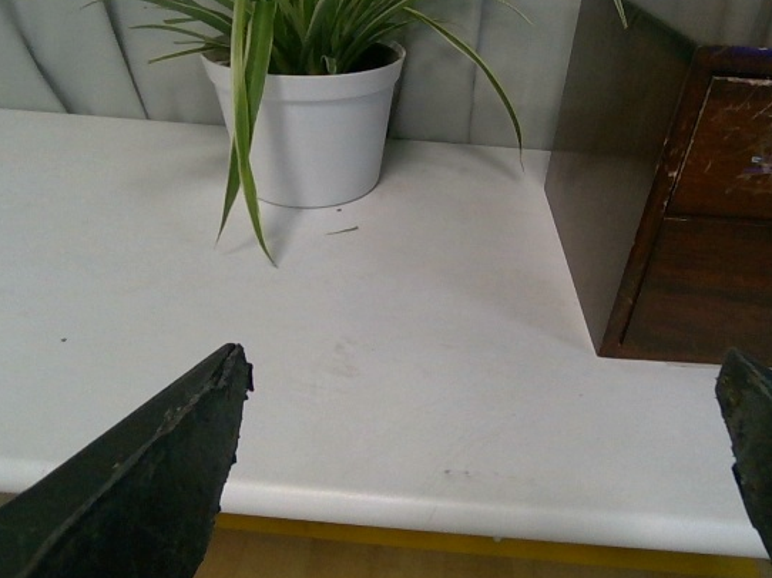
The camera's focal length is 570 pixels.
> Relative to my fingertips, how far to the side is the drawer at pixel (742, 170)?
[a] left 16.3 centimetres
[b] right 16.3 centimetres
b
> How far past the fingertips, in the pointing direction, is the drawer at pixel (742, 170)?
[a] 30.6 centimetres
[b] 14.5 centimetres
[c] 21.1 centimetres
c
